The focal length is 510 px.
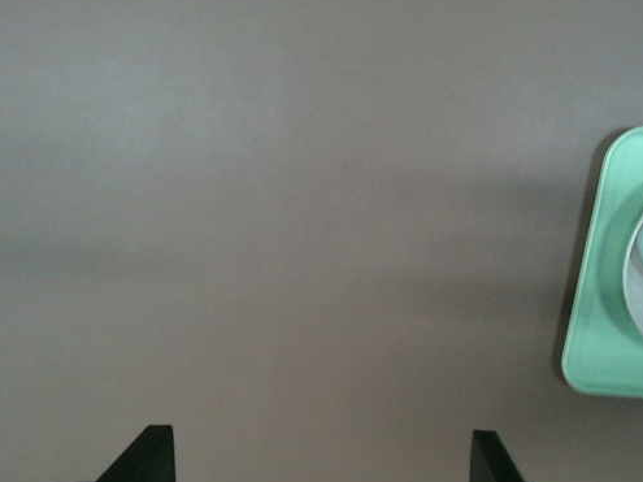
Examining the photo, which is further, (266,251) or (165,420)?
(165,420)

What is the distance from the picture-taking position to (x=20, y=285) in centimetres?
50.7

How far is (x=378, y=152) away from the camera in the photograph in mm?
471

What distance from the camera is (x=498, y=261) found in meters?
0.48

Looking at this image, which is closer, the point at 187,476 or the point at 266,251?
the point at 266,251

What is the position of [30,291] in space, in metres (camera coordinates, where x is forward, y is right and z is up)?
(0.507, -0.284, -0.050)

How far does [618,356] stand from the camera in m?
0.49

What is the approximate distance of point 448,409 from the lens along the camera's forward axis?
0.51 meters

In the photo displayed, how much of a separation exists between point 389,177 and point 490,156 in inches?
3.81

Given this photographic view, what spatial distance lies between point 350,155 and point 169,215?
0.18 meters

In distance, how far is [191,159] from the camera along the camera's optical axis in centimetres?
47.9

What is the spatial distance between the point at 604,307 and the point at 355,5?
1.223 ft

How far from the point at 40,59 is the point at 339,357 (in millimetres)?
388

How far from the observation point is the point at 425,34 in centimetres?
45.1

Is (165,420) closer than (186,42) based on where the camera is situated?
No

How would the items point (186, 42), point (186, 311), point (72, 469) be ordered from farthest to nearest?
1. point (72, 469)
2. point (186, 311)
3. point (186, 42)

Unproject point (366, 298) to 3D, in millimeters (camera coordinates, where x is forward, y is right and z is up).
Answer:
(495, 45, -57)

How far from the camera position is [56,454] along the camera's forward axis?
0.54 m

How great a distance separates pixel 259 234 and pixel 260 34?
0.18m

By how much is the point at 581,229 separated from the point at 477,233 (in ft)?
0.34

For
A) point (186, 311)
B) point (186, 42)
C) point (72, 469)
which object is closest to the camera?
point (186, 42)

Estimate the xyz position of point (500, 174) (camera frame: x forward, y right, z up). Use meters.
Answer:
(0.469, 0.170, 0.062)

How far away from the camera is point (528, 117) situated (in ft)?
1.50
